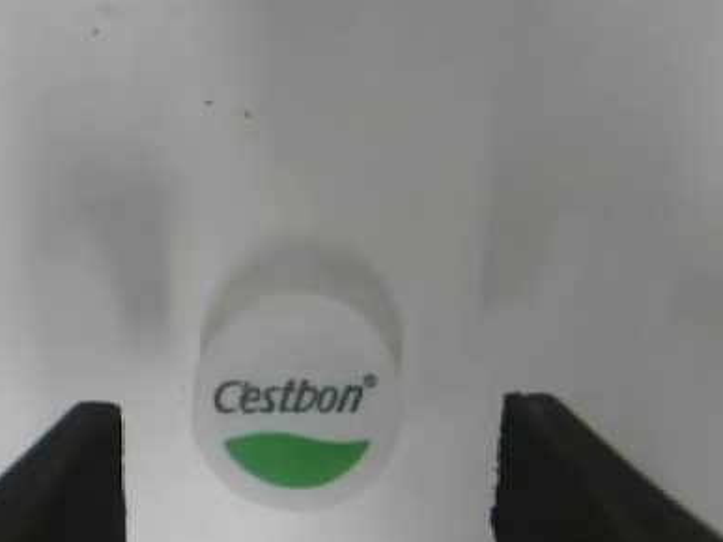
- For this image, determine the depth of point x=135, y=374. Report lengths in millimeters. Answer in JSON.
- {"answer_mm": 133}
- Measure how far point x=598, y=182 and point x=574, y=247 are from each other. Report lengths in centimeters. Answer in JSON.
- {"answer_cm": 1.0}
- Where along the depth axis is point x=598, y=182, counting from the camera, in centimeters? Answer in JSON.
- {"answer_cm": 12.9}
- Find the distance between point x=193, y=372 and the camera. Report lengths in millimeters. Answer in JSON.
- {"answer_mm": 134}
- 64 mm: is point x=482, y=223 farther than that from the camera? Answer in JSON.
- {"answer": true}
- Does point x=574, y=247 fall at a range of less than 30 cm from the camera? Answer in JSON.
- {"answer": true}
